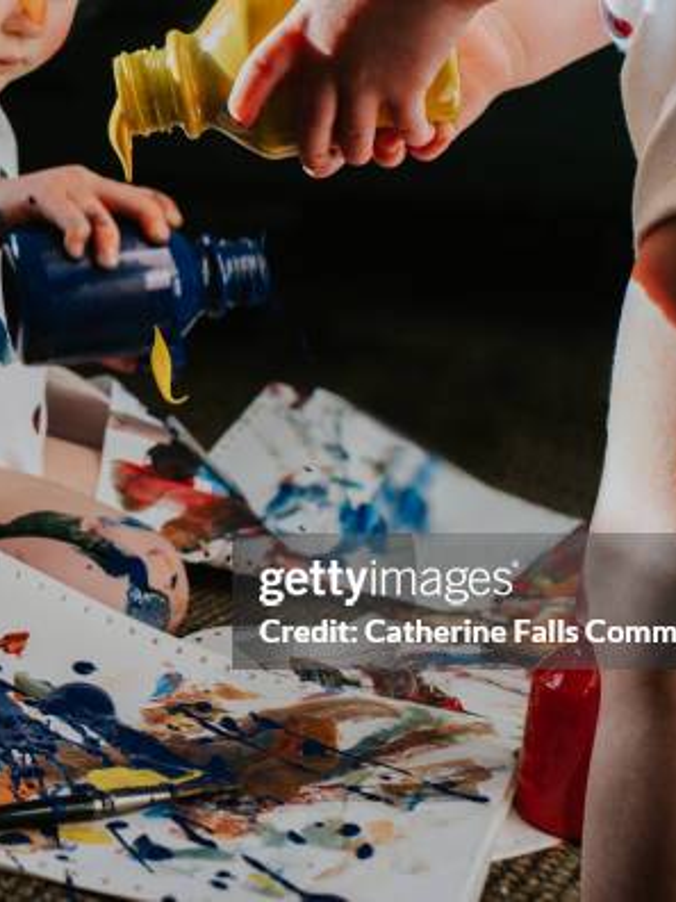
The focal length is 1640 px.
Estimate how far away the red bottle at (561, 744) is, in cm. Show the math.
Edges: (575, 644), (548, 835)
Actual span ≈ 7.8 cm
Span in the image = √((575 - 548)² + (835 - 644)²) = 193 px
Depth = focal length × actual span / span in the image = 1640 × 7.8 / 193 = 66.3 cm
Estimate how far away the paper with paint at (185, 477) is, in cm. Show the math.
Edges: (94, 381), (258, 520)
Actual span ≈ 13.1 cm
Span in the image = √((258 - 94)² + (520 - 381)²) = 215 px
Depth = focal length × actual span / span in the image = 1640 × 13.1 / 215 = 99.9 cm
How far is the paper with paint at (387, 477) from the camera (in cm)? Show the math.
Edges: (238, 415), (526, 563)
Actual span ≈ 20.5 cm
Span in the image = √((526 - 238)² + (563 - 415)²) = 324 px
Depth = focal length × actual span / span in the image = 1640 × 20.5 / 324 = 103.8 cm
